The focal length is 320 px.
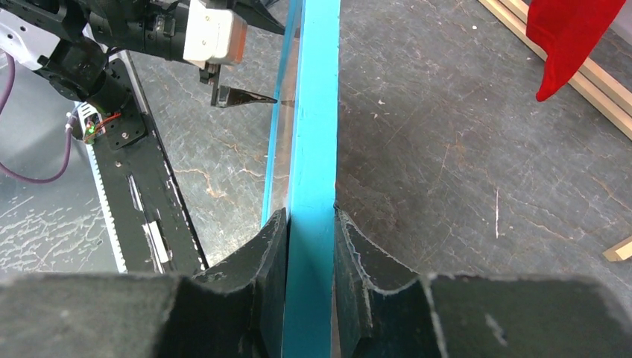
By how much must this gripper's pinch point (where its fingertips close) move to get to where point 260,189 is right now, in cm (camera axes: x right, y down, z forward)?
(-8.2, -0.3, 34.9)

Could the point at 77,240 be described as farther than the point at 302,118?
Yes

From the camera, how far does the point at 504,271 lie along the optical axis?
403mm

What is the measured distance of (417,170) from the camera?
46.4 centimetres

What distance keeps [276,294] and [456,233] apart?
38.8cm

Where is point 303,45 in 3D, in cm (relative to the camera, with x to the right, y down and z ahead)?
(-0.6, -6.9, 16.6)

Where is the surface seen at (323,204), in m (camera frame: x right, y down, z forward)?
(0.004, 0.011, 0.144)

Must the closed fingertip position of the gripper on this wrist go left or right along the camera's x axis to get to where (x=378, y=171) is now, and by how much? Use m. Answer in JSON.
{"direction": "right", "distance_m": 0.095}

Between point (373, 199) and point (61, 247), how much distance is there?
506 mm

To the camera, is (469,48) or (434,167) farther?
(469,48)

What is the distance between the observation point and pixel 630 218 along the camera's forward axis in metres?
0.40

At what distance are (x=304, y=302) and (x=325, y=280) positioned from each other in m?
0.01

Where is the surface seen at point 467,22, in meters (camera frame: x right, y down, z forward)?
(0.254, -0.261, 0.529)

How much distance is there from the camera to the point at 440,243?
16.82 inches

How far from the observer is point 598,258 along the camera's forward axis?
390mm

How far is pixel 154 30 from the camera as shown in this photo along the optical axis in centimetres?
32.4

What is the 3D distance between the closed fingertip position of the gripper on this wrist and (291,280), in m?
0.03

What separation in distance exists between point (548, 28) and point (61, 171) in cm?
77.8

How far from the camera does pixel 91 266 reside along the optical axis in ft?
1.64

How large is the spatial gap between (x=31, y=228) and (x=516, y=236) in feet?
2.47

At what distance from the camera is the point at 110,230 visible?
0.52 metres

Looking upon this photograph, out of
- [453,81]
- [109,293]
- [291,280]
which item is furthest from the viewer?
[453,81]

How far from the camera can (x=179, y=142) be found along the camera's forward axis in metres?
0.55

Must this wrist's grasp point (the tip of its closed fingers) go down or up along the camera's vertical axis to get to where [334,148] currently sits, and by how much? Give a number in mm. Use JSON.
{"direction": "up", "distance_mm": 32}

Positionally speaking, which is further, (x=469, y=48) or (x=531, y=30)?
(x=469, y=48)

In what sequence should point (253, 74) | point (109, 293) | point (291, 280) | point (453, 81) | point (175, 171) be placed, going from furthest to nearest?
point (253, 74) → point (175, 171) → point (453, 81) → point (291, 280) → point (109, 293)

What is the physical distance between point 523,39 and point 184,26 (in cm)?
48.9
